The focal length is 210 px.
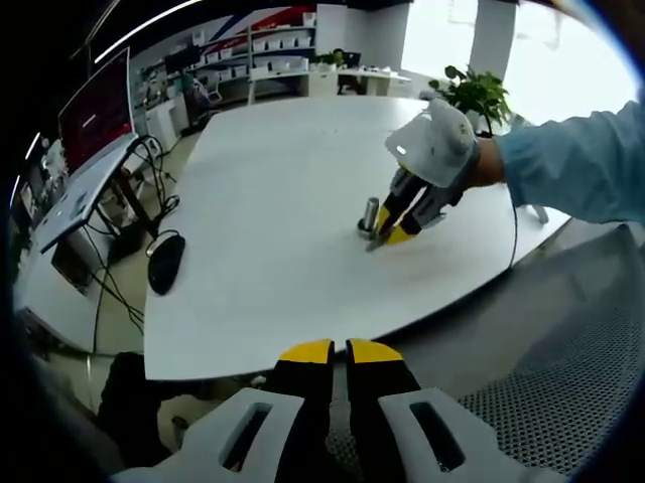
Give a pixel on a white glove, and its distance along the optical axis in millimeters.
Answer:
[435, 146], 152 millimeters

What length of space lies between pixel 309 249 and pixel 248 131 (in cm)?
59.4

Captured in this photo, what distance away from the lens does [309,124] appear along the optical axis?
671 mm

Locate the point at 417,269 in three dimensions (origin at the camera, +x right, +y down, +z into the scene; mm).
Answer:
(126, 38, 310)

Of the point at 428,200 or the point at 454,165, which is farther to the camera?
the point at 428,200

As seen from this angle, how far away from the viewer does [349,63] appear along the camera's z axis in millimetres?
2834

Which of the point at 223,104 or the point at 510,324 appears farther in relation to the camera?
the point at 223,104

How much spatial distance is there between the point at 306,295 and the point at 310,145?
442 mm

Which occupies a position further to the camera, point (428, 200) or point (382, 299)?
point (382, 299)

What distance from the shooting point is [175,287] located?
270mm

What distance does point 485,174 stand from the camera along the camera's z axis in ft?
0.610

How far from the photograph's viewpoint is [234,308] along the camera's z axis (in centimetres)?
26.0

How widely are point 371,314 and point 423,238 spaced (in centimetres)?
16.9

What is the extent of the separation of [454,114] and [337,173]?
34.9 centimetres

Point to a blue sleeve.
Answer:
(574, 166)

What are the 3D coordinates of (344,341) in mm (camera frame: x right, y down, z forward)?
(10, 119, 242)

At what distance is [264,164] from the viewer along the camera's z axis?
0.484 metres

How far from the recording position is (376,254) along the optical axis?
0.325 m

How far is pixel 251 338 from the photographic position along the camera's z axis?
237mm
